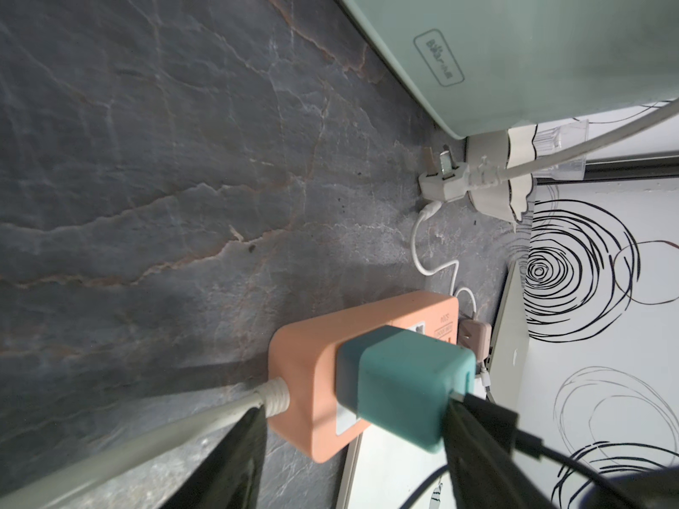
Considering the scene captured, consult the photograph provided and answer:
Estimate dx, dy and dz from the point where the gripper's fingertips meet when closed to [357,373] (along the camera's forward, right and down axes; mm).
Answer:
(14, 2, -9)

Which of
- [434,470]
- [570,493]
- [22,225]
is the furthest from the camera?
[570,493]

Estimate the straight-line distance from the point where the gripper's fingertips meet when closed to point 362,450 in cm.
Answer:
10.0

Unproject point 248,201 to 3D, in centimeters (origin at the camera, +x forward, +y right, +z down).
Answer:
(11.9, -3.7, -2.0)

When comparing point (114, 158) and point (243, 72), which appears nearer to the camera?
point (114, 158)

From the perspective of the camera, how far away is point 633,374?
21.14 inches

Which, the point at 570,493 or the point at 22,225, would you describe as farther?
the point at 570,493

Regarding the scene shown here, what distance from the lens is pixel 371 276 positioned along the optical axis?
7.37 inches

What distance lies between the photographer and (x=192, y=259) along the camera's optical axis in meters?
0.10

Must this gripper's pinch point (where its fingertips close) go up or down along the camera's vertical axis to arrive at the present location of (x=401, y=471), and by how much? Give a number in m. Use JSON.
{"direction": "down", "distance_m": 0.103}

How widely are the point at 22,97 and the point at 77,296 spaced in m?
0.05

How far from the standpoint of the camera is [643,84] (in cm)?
13.5

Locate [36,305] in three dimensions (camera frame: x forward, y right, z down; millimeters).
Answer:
(78, -79, 13)

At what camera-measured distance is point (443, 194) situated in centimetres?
20.3

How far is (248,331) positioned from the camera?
12.4cm

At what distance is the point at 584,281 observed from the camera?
60.9 centimetres

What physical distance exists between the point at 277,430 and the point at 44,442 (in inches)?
2.84

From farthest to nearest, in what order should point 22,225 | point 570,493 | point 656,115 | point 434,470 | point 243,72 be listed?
point 570,493, point 434,470, point 656,115, point 243,72, point 22,225

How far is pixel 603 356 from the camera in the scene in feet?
1.87

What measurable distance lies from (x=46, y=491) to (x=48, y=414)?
1.7 centimetres

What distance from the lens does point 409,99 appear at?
0.669 ft

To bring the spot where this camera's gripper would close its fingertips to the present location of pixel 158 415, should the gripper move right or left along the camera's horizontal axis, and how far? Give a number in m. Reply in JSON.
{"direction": "left", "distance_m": 0.067}

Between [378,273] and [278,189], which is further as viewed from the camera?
[378,273]

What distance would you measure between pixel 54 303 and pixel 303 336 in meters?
0.08

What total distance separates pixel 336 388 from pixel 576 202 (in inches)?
30.79

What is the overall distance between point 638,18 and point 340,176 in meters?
0.14

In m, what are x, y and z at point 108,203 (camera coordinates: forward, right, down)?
(0.087, -0.067, -0.014)
